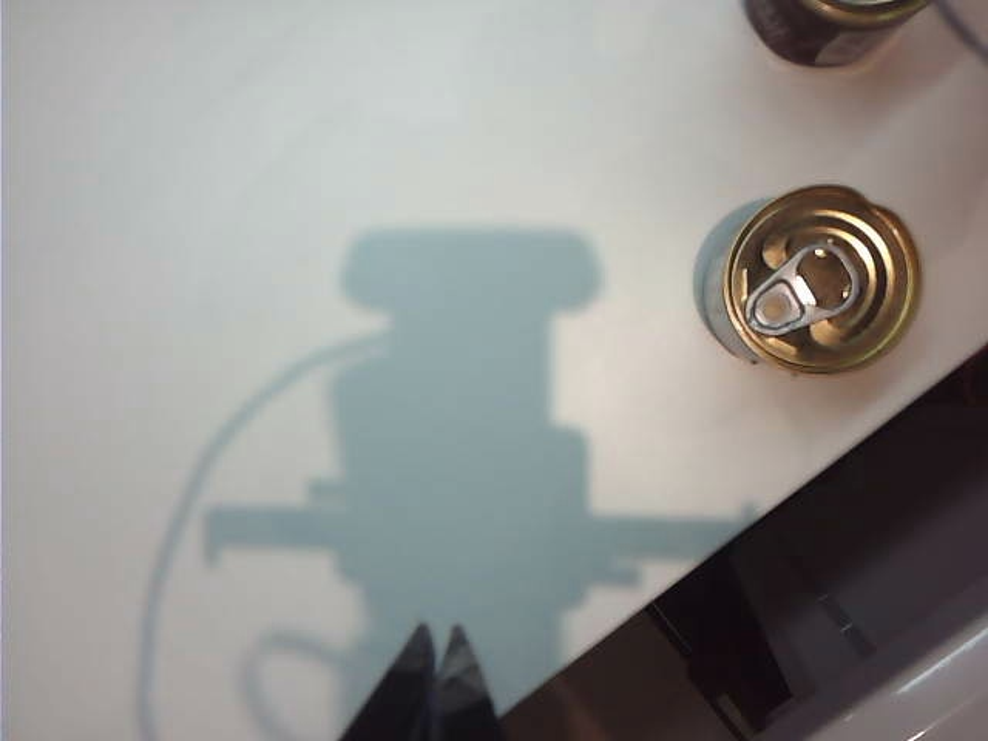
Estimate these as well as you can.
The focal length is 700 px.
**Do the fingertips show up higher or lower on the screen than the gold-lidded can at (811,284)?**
lower

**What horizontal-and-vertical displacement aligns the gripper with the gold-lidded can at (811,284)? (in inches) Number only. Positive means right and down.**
3.8, -0.1

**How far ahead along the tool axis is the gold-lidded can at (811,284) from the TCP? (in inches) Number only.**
5.0

